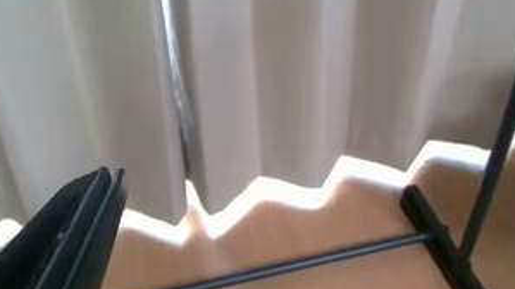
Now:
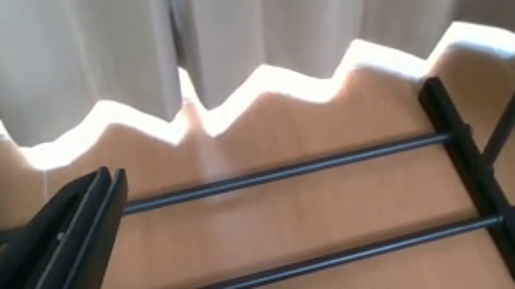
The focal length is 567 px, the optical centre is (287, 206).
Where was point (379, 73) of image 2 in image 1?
[364, 184]
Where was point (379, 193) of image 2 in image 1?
[367, 287]
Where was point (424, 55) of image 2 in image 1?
[403, 168]
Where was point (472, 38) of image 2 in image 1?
[446, 154]
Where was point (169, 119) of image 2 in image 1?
[175, 223]
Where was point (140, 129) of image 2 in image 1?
[148, 233]
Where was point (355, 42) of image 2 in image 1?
[342, 157]
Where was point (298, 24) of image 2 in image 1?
[291, 140]
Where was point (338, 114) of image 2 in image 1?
[328, 219]
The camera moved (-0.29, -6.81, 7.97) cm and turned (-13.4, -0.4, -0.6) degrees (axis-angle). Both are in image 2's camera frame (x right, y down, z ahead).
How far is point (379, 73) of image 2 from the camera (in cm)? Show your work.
Same point in image 1: (364, 184)
Lens distortion: small
Without the rotation = (364, 184) rotated by (13.4, 0.4, 0.6) degrees = (372, 48)
Disparity in y = 48 - 73 = -25 px
Pixels from centre = 48 - 206 = -158 px
Depth = (focal length × move down - pixels from centre × move ahead) / disparity = (567 × (-6.81) - (-158) × 7.97) / (-25) = (-3861.27 - (-1259.26)) / (-25) = -2602.01 / (-25) = 104.1 cm
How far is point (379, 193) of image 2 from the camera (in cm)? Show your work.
Same point in image 1: (367, 287)
Lens distortion: small
Without the rotation = (367, 287) rotated by (13.4, 0.4, 0.6) degrees = (370, 155)
Disparity in y = 155 - 193 = -38 px
Pixels from centre = 155 - 206 = -51 px
Depth = (focal length × move down - pixels from centre × move ahead) / disparity = (567 × (-6.81) - (-51) × 7.97) / (-38) = (-3861.27 - (-406.47)) / (-38) = -3454.8 / (-38) = 90.9 cm
